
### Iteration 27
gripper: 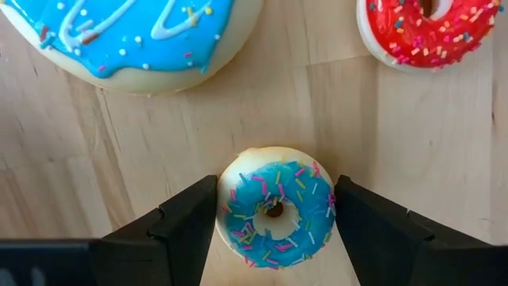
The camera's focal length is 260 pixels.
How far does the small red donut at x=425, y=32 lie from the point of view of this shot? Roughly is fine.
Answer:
88 millimeters
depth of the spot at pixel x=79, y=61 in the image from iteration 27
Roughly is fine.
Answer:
75 millimeters

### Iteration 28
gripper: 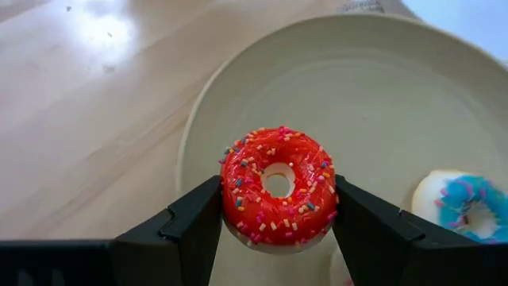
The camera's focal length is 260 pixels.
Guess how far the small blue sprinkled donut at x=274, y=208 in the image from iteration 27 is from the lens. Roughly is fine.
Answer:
97 millimeters
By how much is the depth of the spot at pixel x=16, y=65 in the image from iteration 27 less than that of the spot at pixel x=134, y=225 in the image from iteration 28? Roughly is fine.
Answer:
34 millimeters

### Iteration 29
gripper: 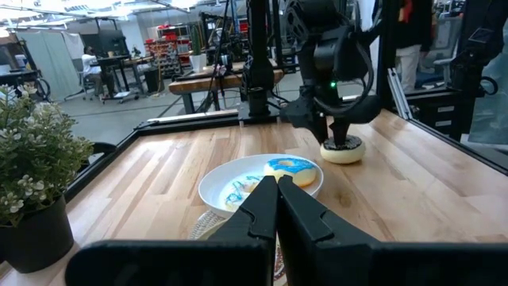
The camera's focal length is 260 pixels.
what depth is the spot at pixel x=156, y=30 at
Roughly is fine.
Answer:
4384 millimeters
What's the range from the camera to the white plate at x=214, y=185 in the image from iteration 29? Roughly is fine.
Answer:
437 millimeters
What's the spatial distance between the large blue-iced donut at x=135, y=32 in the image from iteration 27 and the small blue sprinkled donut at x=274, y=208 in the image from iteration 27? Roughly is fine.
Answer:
74 millimeters
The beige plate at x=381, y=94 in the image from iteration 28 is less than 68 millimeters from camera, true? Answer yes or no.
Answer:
No
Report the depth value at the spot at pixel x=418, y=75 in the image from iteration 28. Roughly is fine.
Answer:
162 millimeters
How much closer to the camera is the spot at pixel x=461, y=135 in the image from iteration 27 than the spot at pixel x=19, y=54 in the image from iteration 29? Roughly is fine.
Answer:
3657 millimeters
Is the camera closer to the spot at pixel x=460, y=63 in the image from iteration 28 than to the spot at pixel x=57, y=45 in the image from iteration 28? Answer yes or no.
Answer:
Yes
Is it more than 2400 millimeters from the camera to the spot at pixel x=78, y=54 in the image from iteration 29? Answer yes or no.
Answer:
Yes
